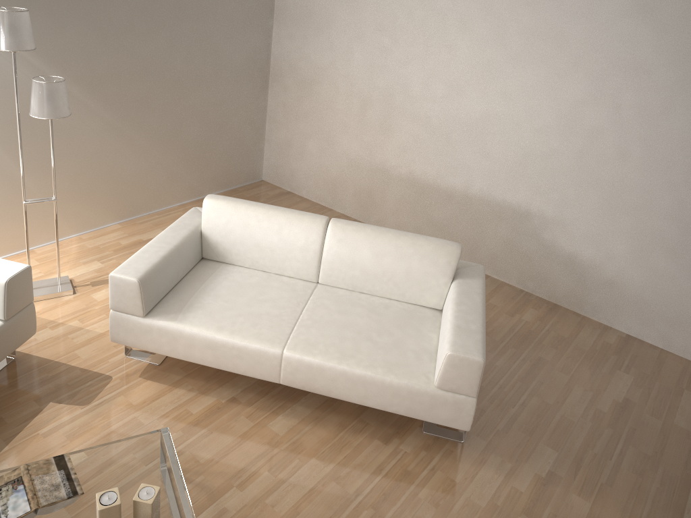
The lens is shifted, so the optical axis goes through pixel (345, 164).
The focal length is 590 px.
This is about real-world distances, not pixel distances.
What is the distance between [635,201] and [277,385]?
2417mm

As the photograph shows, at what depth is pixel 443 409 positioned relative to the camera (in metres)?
2.60

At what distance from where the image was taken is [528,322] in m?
3.86

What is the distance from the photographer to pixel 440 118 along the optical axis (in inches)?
173

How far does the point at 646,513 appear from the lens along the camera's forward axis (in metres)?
2.54

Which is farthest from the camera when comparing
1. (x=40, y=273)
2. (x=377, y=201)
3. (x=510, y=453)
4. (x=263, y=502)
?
(x=377, y=201)

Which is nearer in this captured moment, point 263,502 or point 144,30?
point 263,502

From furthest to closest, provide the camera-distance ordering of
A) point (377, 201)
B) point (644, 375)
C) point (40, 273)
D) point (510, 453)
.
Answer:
point (377, 201) > point (40, 273) > point (644, 375) > point (510, 453)

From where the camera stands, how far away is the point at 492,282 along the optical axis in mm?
4294

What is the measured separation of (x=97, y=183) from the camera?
427 cm

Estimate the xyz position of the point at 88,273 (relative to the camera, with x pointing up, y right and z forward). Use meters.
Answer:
(-0.70, -1.65, 3.81)

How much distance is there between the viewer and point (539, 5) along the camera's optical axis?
12.4 ft

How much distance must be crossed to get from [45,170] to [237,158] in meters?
1.74

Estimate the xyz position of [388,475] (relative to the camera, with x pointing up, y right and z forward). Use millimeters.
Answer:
(-1356, 187, 2572)

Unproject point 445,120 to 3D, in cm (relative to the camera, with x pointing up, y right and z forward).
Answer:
(33, 74, 436)

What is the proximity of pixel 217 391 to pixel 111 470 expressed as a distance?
82 centimetres

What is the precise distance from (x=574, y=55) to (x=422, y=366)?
220 cm

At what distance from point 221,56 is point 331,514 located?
3513 mm

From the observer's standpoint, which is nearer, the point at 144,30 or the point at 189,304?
the point at 189,304

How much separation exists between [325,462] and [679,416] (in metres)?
1.95

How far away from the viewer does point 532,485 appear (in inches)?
103

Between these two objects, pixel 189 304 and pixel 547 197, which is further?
pixel 547 197

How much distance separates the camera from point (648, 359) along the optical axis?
142 inches
